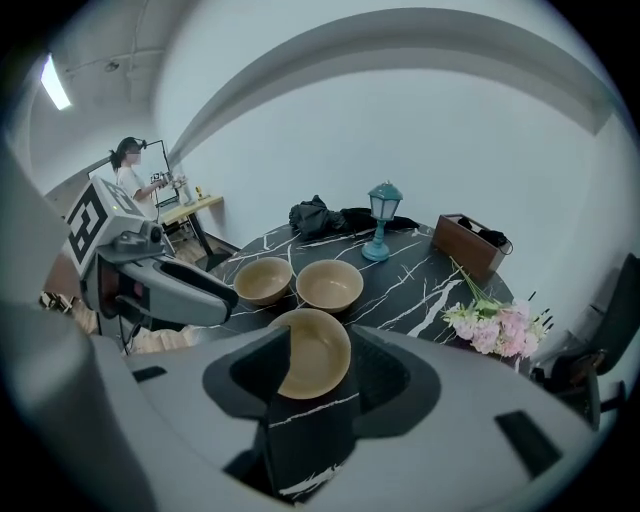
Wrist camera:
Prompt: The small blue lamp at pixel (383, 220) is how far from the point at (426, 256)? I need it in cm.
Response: I'd say 18.5 cm.

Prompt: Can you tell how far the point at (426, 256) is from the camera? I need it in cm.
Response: Its depth is about 37.4 cm.

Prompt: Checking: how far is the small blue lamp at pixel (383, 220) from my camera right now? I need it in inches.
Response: Looks like 12.7 in.

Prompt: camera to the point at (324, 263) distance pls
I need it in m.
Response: The point at (324, 263) sits about 0.305 m away.

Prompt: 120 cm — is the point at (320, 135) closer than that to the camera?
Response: yes

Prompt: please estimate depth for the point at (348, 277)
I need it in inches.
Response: About 11.4 in.

